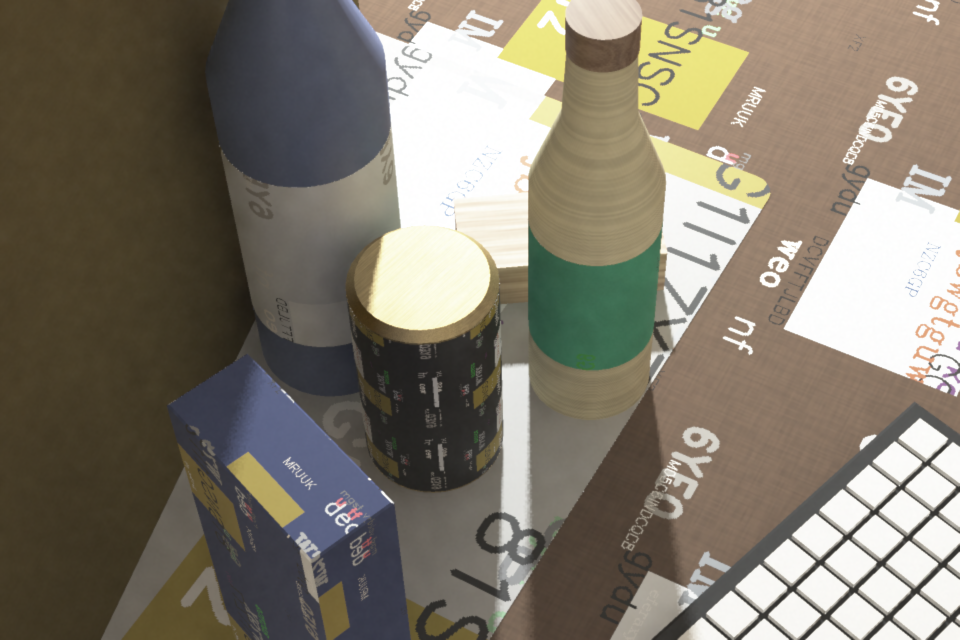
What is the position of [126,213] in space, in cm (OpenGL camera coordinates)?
(-14.3, 4.3, -67.9)

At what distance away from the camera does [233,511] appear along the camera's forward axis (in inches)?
24.14

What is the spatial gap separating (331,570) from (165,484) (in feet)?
0.753

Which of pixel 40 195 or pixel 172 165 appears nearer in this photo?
pixel 40 195

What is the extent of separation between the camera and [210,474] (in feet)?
2.003

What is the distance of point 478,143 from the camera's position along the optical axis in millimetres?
935

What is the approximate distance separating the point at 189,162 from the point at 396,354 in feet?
0.414

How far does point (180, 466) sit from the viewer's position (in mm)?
799

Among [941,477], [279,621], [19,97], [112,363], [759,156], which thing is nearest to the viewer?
[19,97]

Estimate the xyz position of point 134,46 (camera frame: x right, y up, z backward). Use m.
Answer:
(-0.135, 0.107, -0.654)

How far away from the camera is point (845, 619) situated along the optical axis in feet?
2.379

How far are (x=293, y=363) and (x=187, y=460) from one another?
0.190 metres

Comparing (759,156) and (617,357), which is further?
(759,156)

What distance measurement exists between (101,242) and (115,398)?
0.257ft

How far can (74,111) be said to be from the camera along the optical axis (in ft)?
2.020

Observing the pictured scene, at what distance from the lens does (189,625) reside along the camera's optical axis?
2.463ft

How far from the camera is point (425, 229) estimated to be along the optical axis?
0.732 metres

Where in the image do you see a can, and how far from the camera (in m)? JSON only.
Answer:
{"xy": [428, 356], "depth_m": 0.705}
